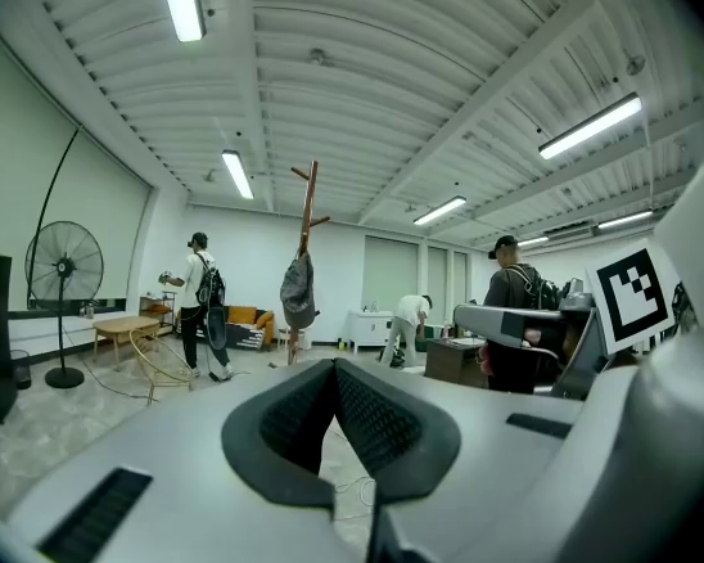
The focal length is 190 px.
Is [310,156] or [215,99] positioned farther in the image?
[310,156]

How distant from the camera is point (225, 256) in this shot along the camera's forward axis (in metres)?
4.211

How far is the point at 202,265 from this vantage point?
6.714 ft

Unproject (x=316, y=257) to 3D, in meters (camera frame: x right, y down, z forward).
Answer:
(-0.888, -0.598, 4.789)

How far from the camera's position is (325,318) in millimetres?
4824

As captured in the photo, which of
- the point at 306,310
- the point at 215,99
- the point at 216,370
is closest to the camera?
the point at 306,310

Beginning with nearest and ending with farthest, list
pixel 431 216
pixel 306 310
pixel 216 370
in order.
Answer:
pixel 306 310 → pixel 216 370 → pixel 431 216

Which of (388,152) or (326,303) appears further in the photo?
(326,303)

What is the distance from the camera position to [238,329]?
12.283 feet

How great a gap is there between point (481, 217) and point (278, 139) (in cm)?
470.1

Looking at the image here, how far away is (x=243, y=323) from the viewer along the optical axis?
418.9cm

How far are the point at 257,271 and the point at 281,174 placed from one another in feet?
7.890

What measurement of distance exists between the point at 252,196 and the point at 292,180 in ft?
2.786

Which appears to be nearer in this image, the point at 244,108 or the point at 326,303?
the point at 244,108

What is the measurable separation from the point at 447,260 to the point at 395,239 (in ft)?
6.540

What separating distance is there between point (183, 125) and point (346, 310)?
16.414ft

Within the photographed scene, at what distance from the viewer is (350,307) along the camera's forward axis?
16.448 feet

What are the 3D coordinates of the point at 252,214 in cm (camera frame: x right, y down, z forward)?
(-254.0, -171.4, 439.1)

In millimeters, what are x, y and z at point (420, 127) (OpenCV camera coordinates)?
(939, -1977, 2039)

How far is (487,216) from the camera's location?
420.8 cm

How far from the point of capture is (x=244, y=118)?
5.956 feet

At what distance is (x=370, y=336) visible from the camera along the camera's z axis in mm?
4665

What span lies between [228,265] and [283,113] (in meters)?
3.707
